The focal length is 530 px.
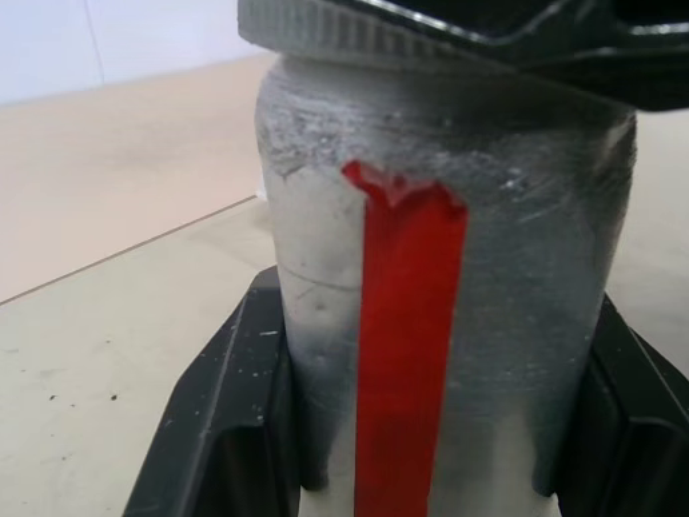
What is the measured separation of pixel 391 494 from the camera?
67 mm

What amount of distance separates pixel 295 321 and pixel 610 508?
45mm

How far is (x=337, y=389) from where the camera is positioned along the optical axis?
2.49 inches

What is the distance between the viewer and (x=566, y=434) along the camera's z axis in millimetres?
69

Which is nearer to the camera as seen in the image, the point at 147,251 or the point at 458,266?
the point at 458,266

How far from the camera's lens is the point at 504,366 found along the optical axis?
0.191ft

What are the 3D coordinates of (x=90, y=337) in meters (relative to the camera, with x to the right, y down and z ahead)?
(-0.101, 0.031, 0.212)

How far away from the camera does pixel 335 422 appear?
0.215 feet

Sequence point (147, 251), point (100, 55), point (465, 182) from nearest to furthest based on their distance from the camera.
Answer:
point (465, 182), point (147, 251), point (100, 55)

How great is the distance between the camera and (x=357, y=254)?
0.184 ft

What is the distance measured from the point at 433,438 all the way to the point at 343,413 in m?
0.011

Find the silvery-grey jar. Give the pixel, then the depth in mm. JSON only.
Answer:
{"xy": [494, 307], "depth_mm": 55}

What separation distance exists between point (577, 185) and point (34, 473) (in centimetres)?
16.4

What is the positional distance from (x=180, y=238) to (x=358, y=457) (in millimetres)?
237

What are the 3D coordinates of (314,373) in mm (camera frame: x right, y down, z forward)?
(-4, 14, 65)

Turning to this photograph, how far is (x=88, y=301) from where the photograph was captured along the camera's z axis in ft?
0.773

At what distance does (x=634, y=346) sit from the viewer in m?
0.067

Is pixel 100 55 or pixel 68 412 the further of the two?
pixel 100 55
